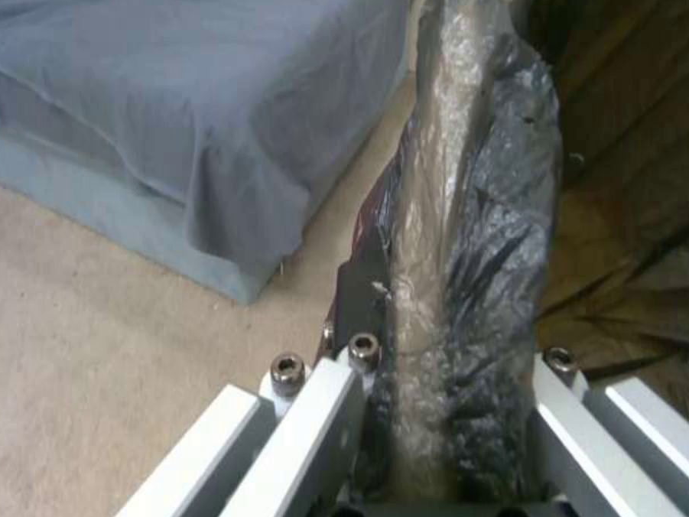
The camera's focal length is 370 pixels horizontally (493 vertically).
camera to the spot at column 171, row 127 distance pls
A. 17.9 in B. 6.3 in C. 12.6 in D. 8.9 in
A.
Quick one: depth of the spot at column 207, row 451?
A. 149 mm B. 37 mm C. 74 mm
C.
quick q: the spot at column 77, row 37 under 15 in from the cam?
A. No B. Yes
A.
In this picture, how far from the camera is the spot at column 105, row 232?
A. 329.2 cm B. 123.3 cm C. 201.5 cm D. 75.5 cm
D.
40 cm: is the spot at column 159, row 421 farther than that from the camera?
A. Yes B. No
A.
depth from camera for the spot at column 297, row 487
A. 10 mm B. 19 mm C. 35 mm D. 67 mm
D.
